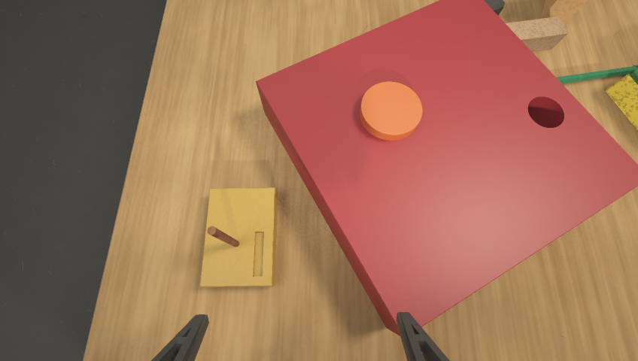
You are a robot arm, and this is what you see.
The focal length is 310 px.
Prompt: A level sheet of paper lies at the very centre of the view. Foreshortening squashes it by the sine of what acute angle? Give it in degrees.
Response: 71°

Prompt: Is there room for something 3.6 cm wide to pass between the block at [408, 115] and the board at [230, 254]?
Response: no

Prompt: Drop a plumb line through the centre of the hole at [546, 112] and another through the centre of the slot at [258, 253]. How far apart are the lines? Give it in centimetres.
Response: 24.6 cm

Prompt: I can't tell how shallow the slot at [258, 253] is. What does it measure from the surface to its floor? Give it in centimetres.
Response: 0.3 cm

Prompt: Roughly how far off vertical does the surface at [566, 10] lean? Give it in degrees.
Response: 0°

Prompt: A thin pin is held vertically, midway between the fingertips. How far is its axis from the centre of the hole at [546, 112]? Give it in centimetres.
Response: 23.4 cm

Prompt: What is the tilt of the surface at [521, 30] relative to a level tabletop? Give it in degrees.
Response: 0°

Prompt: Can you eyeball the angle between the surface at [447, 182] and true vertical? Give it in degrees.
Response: 90°

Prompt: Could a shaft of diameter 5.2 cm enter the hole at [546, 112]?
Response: no

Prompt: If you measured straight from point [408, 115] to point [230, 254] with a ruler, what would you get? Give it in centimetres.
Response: 16.8 cm

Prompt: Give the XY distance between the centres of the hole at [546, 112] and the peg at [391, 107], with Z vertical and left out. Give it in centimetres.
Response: 12.3 cm

